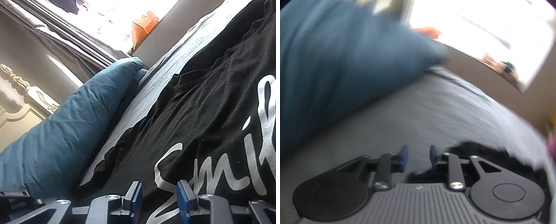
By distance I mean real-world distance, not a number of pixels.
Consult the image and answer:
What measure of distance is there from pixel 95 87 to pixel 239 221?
69.2 centimetres

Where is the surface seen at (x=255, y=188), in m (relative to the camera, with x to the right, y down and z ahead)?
(0.068, 0.043, 0.115)

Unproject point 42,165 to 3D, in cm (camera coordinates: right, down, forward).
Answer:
(-24.0, 12.6, 52.4)

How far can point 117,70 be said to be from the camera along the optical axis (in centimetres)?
78.9

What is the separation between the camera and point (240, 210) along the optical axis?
81 millimetres

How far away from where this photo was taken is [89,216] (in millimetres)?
80

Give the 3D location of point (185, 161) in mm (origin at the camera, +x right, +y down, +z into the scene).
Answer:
(38, 39, 178)

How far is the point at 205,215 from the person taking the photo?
3.39 inches

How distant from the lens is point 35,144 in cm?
60.1

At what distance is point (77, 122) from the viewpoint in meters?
0.633

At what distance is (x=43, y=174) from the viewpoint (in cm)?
50.8

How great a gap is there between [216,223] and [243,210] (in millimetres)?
18

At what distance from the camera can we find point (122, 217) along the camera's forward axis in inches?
3.65

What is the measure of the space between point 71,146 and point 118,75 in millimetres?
309

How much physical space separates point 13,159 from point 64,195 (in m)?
0.199

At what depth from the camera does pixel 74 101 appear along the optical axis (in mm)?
717

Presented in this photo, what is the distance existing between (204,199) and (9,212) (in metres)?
0.281
